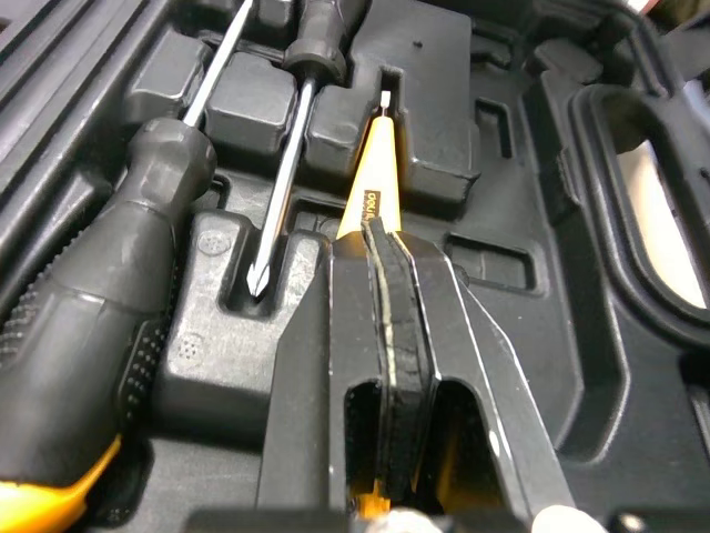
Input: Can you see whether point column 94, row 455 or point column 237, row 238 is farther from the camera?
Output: Point column 237, row 238.
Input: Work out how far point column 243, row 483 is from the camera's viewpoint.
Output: Roughly 3.0 in.
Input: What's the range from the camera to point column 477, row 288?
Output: Roughly 4.3 in.
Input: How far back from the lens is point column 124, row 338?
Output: Roughly 2.8 in.
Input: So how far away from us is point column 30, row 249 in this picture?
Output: Roughly 3.3 in.
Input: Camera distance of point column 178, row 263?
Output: Roughly 3.4 in.
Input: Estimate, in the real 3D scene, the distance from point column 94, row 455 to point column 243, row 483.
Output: Roughly 1.0 in.
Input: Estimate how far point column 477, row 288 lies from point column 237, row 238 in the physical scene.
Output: Roughly 2.3 in.
